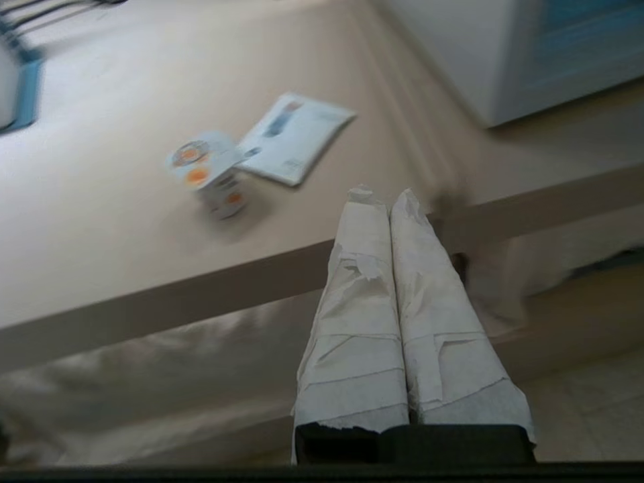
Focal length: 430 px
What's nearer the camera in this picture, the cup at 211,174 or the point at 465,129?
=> The cup at 211,174, I think.
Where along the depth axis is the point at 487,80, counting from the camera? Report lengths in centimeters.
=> The camera is 40 cm from the point at 487,80.
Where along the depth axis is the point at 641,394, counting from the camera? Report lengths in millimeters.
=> Approximately 1067 mm.
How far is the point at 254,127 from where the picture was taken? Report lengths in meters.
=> Maybe 0.50 m.
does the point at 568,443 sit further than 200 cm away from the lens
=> no
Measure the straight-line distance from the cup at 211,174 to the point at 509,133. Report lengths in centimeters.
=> Roughly 30 cm in a straight line.
